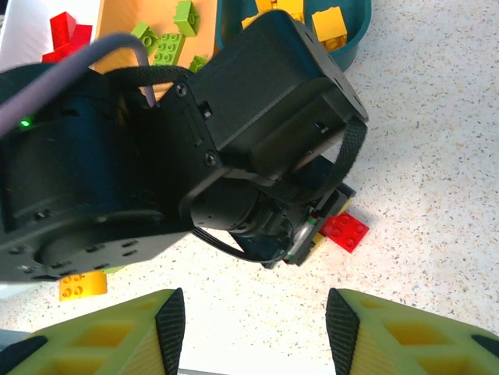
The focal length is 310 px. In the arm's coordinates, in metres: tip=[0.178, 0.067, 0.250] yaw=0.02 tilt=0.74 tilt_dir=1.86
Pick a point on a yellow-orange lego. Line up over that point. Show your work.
Yellow-orange lego: pixel (81, 285)
Spot straight below the gripper: (309, 278)
Error right in the picture ~ -0.269 m
Error up in the picture ~ -0.009 m
Picture right, in the arm's axes = (cos(yaw), sin(yaw)) = (cos(0.02), sin(0.02)) = (1.000, 0.020)
Picture up, in the arm's axes = (-sin(yaw), cos(yaw)) = (-0.020, 1.000)
Move = error right * picture right + error up * picture up = -0.269 * (1.000, 0.020) + (-0.009) * (-0.020, 1.000) = (-0.269, -0.014) m
New position = tip + move = (0.178, 0.067) + (-0.269, -0.014) = (-0.091, 0.053) m
Length of the move = sqrt((-0.269)**2 + (-0.014)**2) = 0.269 m
Lined up already (within 0.02 m)? 0.269 >= 0.02, so no
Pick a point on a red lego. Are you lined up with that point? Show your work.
Red lego: pixel (345, 232)
Spot straight below the gripper: (309, 278)
Error right in the picture ~ 0.040 m
Error up in the picture ~ 0.045 m
Picture right, in the arm's axes = (cos(yaw), sin(yaw)) = (cos(0.02), sin(0.02)) = (1.000, 0.020)
Picture up, in the arm's axes = (-sin(yaw), cos(yaw)) = (-0.020, 1.000)
Move = error right * picture right + error up * picture up = 0.040 * (1.000, 0.020) + 0.045 * (-0.020, 1.000) = (0.039, 0.046) m
New position = tip + move = (0.178, 0.067) + (0.039, 0.046) = (0.217, 0.113) m
Length of the move = sqrt(0.039**2 + 0.046**2) = 0.060 m
Lined up (within 0.02 m)? 0.060 >= 0.02, so no
